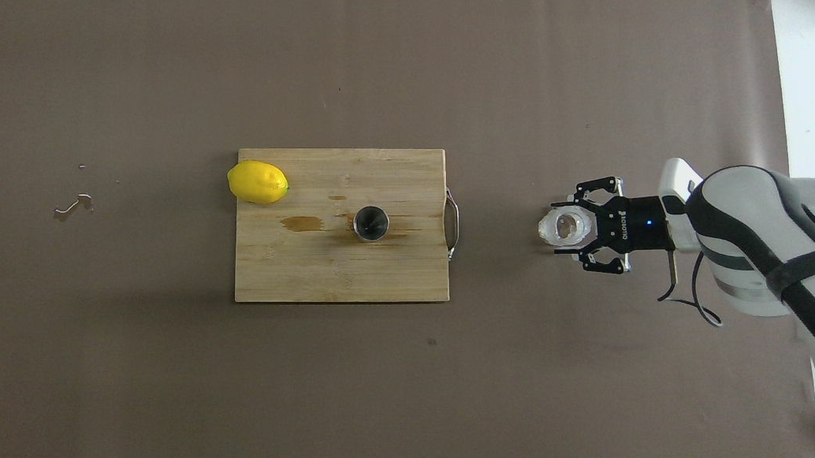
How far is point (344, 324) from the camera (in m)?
0.85
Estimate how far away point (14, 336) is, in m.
0.83
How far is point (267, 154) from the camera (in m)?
0.87
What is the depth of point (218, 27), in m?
0.92
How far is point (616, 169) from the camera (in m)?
0.89
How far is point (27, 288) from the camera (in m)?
0.85
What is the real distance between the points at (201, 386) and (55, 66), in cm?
57.4
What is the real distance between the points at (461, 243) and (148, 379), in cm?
53.5
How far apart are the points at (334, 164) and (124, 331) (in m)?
0.42
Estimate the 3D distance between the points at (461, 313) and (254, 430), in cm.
36.8
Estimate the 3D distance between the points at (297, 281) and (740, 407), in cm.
71.9
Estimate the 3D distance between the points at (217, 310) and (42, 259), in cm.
28.9
